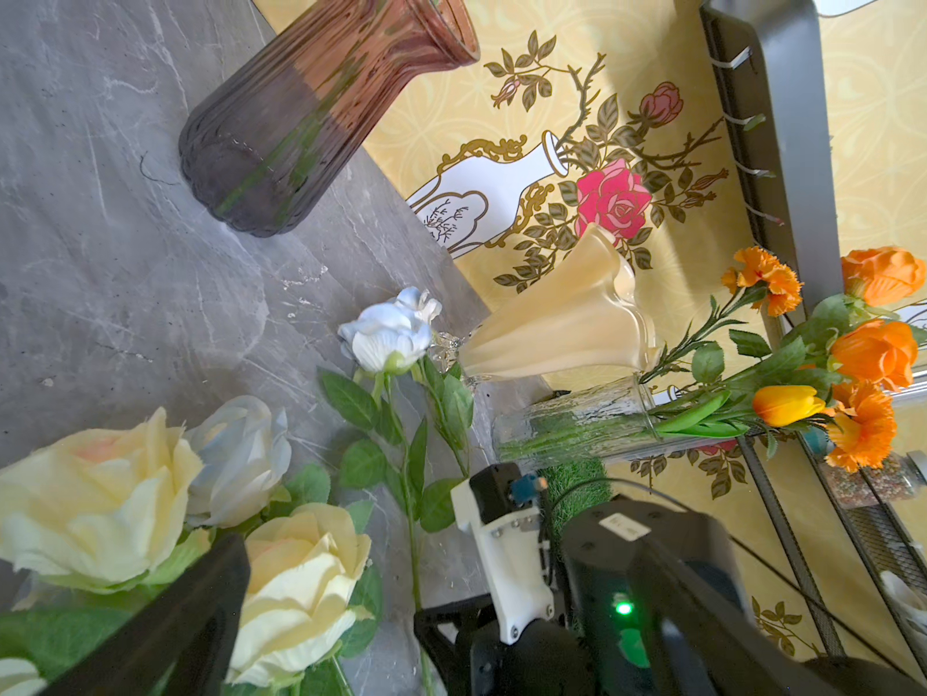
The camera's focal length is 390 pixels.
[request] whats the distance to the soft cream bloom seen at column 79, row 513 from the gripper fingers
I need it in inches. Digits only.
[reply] 4.7
